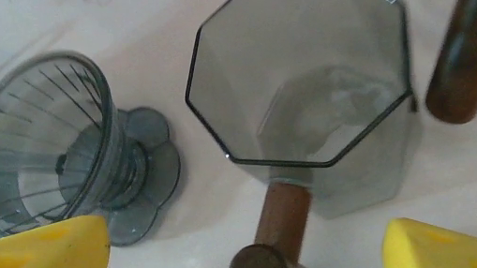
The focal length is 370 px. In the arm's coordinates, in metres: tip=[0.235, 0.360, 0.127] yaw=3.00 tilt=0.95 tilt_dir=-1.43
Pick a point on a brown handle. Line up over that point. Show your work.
Brown handle: pixel (471, 56)
Spot straight below the gripper: (278, 243)
Error right in the picture ≈ 0.072 m
Error up in the picture ≈ 0.064 m
Picture right, in the arm's axes = (cos(yaw), sin(yaw)) = (cos(3.00), sin(3.00)) = (-0.990, 0.141)
Picture up, in the arm's axes = (-sin(yaw), cos(yaw)) = (-0.141, -0.990)
Move = error right · picture right + error up · picture up = 0.072 · (-0.990, 0.141) + 0.064 · (-0.141, -0.990) = (-0.080, -0.053) m
New position = tip + move = (0.235, 0.360) + (-0.080, -0.053) = (0.155, 0.307) m
Length of the move = √((-0.080)² + (-0.053)²) = 0.096 m
Lined up before the move (within 0.02 m)? 0.096 ≥ 0.02, so no
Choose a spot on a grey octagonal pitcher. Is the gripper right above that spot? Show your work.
Grey octagonal pitcher: pixel (303, 66)
Spot straight below the gripper: (278, 243)
Error right in the picture ≈ -0.001 m
Error up in the picture ≈ 0.103 m
Picture right, in the arm's axes = (cos(yaw), sin(yaw)) = (cos(3.00), sin(3.00)) = (-0.990, 0.141)
Picture up, in the arm's axes = (-sin(yaw), cos(yaw)) = (-0.141, -0.990)
Move = error right · picture right + error up · picture up = -0.001 · (-0.990, 0.141) + 0.103 · (-0.141, -0.990) = (-0.014, -0.102) m
New position = tip + move = (0.235, 0.360) + (-0.014, -0.102) = (0.221, 0.258) m
Length of the move = √((-0.014)² + (-0.102)²) = 0.103 m
Lined up (within 0.02 m)? 0.103 ≥ 0.02, so no
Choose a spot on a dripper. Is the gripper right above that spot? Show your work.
Dripper: pixel (36, 145)
Spot straight below the gripper: (278, 243)
Error right in the picture ≈ -0.165 m
Error up in the picture ≈ 0.062 m
Picture right, in the arm's axes = (cos(yaw), sin(yaw)) = (cos(3.00), sin(3.00)) = (-0.990, 0.141)
Picture up, in the arm's axes = (-sin(yaw), cos(yaw)) = (-0.141, -0.990)
Move = error right · picture right + error up · picture up = -0.165 · (-0.990, 0.141) + 0.062 · (-0.141, -0.990) = (0.155, -0.085) m
New position = tip + move = (0.235, 0.360) + (0.155, -0.085) = (0.390, 0.275) m
Length of the move = √(0.155² + (-0.085)²) = 0.177 m
Lined up (within 0.02 m)? 0.177 ≥ 0.02, so no
